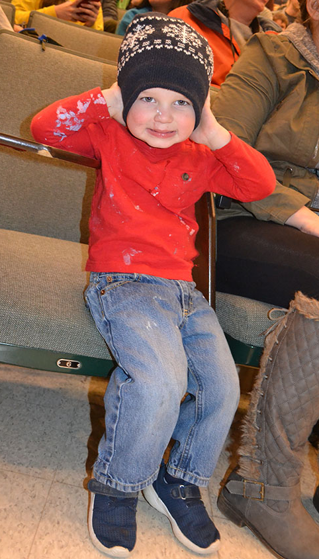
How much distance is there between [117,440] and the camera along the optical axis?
3.21 feet

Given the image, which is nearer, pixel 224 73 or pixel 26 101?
pixel 26 101

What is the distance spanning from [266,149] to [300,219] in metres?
0.22

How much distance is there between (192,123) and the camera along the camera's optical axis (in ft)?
3.50

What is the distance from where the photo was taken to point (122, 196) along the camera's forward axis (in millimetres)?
1125

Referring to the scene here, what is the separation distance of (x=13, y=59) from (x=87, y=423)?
3.88 feet

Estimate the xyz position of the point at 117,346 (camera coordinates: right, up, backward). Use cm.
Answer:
(-8, -14, -100)

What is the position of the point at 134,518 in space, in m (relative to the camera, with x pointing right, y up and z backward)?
(-0.05, -0.50, -1.04)

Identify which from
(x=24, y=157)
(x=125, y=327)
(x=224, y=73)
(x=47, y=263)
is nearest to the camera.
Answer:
(x=125, y=327)

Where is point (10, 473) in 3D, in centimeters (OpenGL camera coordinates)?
(-35, -46, -117)

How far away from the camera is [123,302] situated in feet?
3.40

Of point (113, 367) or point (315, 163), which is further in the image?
point (315, 163)

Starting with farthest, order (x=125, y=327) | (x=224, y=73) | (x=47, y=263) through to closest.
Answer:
(x=224, y=73) > (x=47, y=263) > (x=125, y=327)

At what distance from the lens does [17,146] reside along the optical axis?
1062 mm

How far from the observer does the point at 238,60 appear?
143cm

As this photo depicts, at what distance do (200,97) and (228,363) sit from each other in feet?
1.88

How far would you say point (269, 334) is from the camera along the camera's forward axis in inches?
45.7

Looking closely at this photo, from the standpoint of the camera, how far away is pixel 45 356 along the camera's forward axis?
1.06 m

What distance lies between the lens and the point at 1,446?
1.27m

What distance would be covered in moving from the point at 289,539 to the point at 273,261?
0.62m

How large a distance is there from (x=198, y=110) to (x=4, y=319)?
1.96ft

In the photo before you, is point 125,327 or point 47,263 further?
point 47,263

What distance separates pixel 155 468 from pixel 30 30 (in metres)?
1.61
